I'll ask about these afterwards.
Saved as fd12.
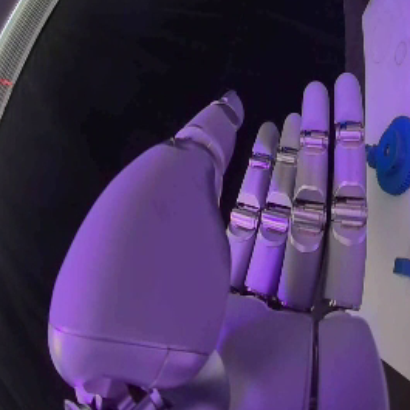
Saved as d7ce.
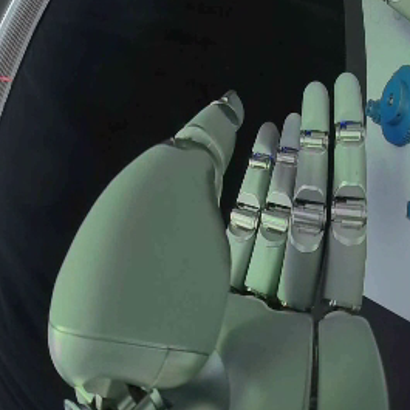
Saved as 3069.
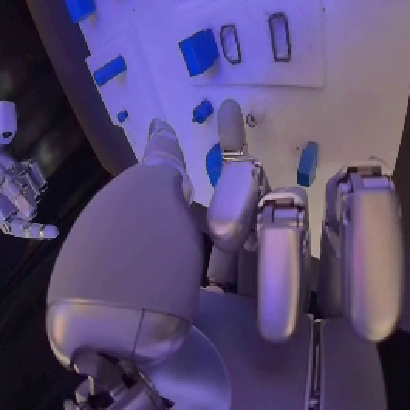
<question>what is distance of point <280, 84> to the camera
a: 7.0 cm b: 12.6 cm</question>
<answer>b: 12.6 cm</answer>
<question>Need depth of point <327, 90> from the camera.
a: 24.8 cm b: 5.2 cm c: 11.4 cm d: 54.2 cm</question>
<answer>c: 11.4 cm</answer>
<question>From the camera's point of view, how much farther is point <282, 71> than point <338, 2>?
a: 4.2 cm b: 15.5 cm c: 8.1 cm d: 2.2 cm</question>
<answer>a: 4.2 cm</answer>
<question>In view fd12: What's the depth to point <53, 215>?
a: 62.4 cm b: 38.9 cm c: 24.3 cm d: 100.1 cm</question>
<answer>a: 62.4 cm</answer>
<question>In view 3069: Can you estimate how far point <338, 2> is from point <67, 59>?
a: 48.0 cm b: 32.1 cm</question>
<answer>a: 48.0 cm</answer>
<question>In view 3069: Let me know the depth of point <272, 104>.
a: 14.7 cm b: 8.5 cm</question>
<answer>a: 14.7 cm</answer>
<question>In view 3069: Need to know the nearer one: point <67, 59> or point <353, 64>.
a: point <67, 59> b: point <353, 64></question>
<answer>b: point <353, 64></answer>
